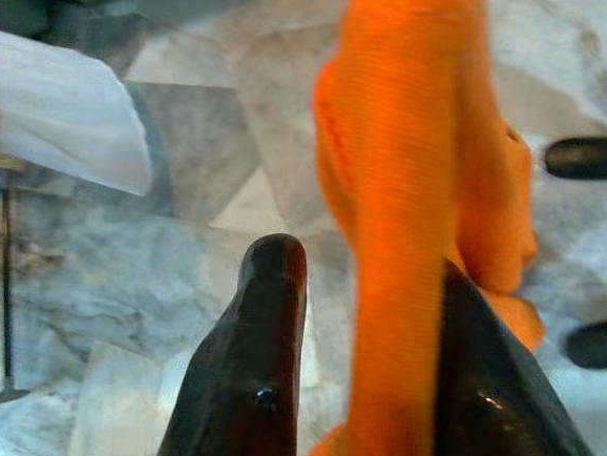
Input: Is the point at (424, 305) nearer the camera than the point at (246, 83) is?
Output: Yes.
Input: From the camera, how far is the point at (60, 220)?
Output: 102.3 centimetres.
Input: Camera distance of the point at (99, 222)?
Output: 97.8 centimetres.
Input: Give me the range from the camera to the point at (125, 420).
Output: 88.5 centimetres.
Input: How far back from the lens is the point at (252, 21)?
Output: 90.3 centimetres.
Input: Depth of the point at (389, 126) from the viewer?
Output: 6.1 centimetres.
Input: Find the real distance, not the image one, between the point at (246, 83) and the point at (125, 420).
Output: 74.9 centimetres.
Input: Compute the norm of the vector from the point at (252, 21) to the point at (99, 222).
Output: 56.1 centimetres.
